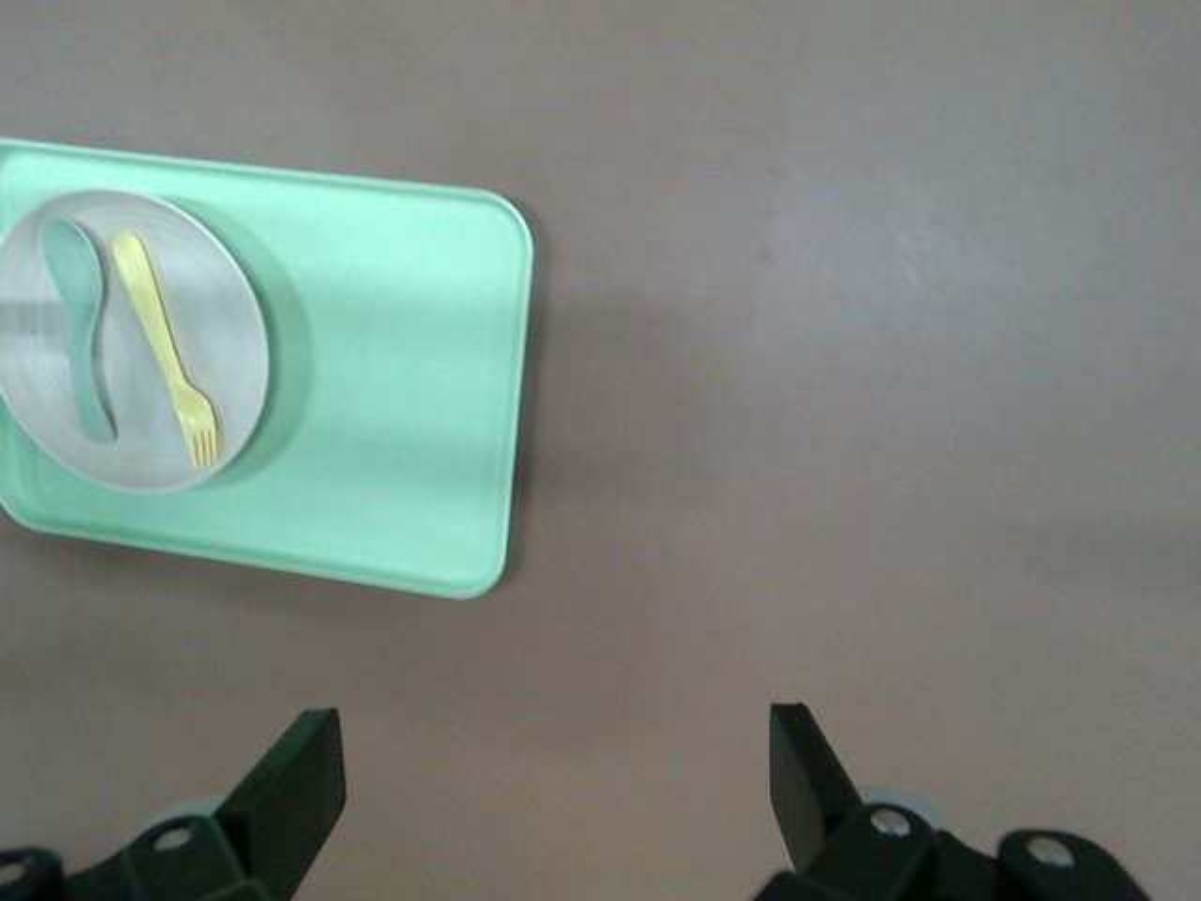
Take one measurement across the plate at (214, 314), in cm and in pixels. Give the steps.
True size ≈ 20.1 cm
Edges: (135, 192), (135, 490)
Apparent size = 490 − 192 = 298 px
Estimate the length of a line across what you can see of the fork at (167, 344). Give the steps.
True size ≈ 15.9 cm
Edges: (124, 232), (213, 463)
Apparent size = √((213 − 124)² + (463 − 232)²) = 248 px
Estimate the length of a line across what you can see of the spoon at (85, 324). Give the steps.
True size ≈ 14.6 cm
Edges: (63, 220), (111, 440)
Apparent size = √((111 − 63)² + (440 − 220)²) = 225 px
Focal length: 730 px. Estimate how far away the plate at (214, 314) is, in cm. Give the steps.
Distance = focal length × true size / apparent size = 730 × 20.1 / 298 = 49.2 cm
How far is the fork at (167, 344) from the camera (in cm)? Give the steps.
Distance = focal length × true size / apparent size = 730 × 15.9 / 248 = 46.8 cm
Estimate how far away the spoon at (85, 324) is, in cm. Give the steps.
Distance = focal length × true size / apparent size = 730 × 14.6 / 225 = 47.4 cm
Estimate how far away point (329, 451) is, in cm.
49.2
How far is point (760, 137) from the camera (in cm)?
42.0
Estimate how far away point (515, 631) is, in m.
0.511
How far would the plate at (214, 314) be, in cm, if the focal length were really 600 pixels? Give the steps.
Distance = focal length × true size / apparent size = 600 × 20.1 / 298 = 40.5 cm
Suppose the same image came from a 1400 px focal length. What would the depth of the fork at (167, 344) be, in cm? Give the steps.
Distance = focal length × true size / apparent size = 1400 × 15.9 / 248 = 89.8 cm
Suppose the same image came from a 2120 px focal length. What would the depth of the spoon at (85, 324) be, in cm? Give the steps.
Distance = focal length × true size / apparent size = 2120 × 14.6 / 225 = 137.6 cm
